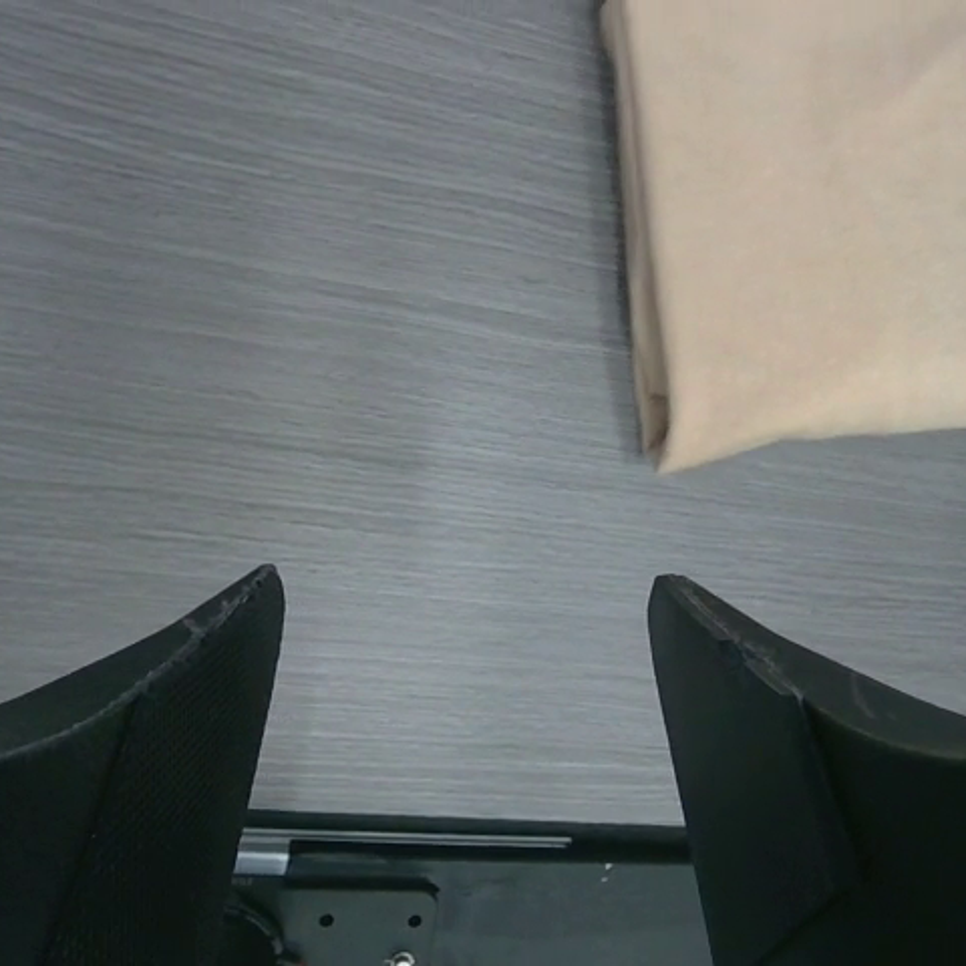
Query: How far must you still advance to be level with the shirt seen at 856,232?
[A] 99 mm [B] 47 mm [C] 208 mm [D] 436 mm
Result: [C] 208 mm
Query: Do we move right or left to line up with the black base rail seen at 449,836?
[A] right [B] left
Result: [B] left
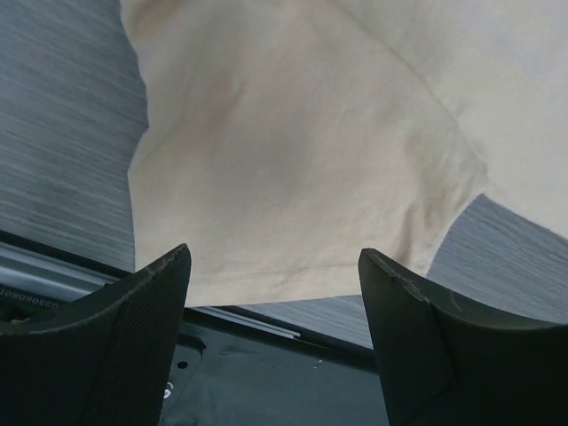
Query: How far must you still advance to be level with the sleeve seen at 292,152?
[A] 111 mm [B] 57 mm
Result: [B] 57 mm
